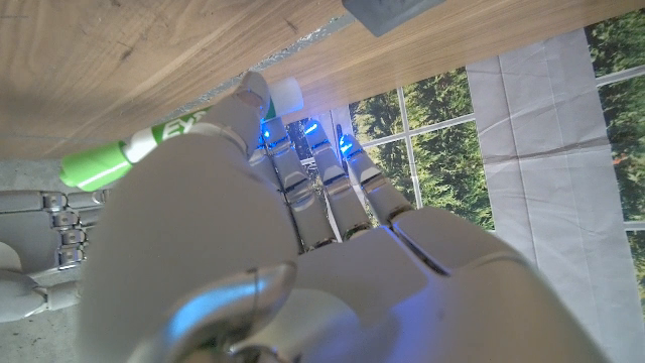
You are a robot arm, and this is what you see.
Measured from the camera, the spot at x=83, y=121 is 387 mm away.
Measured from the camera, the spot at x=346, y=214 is 118 mm away.
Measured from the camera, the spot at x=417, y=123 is 449 mm away.
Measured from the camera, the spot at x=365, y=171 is 134 mm away.
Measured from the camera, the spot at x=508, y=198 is 385 mm away.
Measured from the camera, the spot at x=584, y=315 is 349 mm away.
